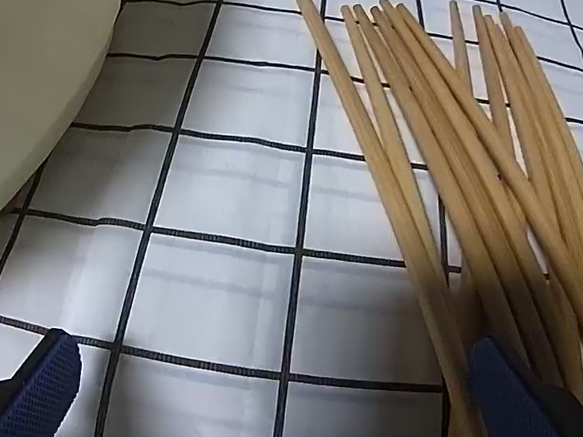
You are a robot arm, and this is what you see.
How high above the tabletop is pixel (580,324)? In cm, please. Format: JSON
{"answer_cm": 0.0}
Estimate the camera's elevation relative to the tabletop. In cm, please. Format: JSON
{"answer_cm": 13.6}
